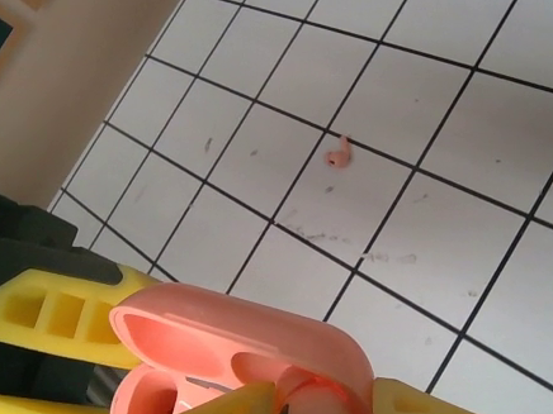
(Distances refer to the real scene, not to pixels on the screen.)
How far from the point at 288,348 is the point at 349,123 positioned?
15.55 inches

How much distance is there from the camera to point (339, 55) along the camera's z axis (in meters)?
0.498

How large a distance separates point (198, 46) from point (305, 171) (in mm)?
243

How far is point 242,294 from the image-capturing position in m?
0.460

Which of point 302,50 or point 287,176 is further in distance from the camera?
point 302,50

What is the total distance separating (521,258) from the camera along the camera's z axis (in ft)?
1.145

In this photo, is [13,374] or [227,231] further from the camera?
[227,231]

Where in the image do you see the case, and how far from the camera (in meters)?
(228, 328), 0.094 meters

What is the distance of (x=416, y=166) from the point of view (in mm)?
416

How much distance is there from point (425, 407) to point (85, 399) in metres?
0.122

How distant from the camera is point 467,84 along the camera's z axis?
0.418 m

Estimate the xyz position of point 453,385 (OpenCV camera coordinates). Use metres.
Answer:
(0.126, 0.127, 0.343)

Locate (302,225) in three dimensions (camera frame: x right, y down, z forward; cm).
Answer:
(2.4, 1.7, 45.2)

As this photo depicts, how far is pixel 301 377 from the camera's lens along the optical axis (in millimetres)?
88

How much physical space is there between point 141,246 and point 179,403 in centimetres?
44.5

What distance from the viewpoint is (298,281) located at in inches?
17.09

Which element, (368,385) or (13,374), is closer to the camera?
(368,385)

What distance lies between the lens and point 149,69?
2.113 feet
